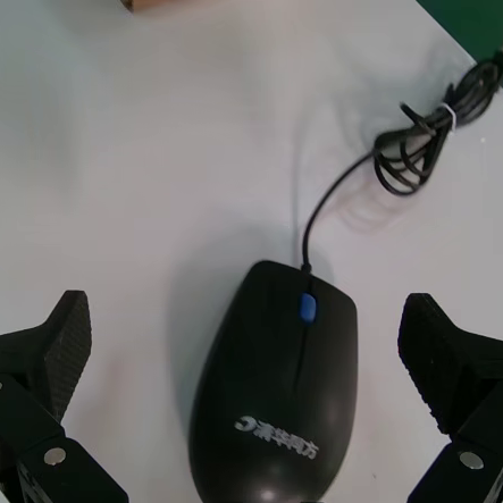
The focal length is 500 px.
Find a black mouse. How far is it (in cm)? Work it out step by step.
Position in the image: (274, 409)
Opposite edges: (201, 378), (355, 408)
Size in pixels = √((355 − 201)² + (408 − 378)²) = 157 px
Physical size ≈ 6.7 cm
Depth = focal length × physical size / size in pixels = 500 × 6.7 / 157 = 21.3 cm
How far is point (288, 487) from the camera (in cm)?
18.6
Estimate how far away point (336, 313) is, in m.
0.225
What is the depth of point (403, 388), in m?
0.258
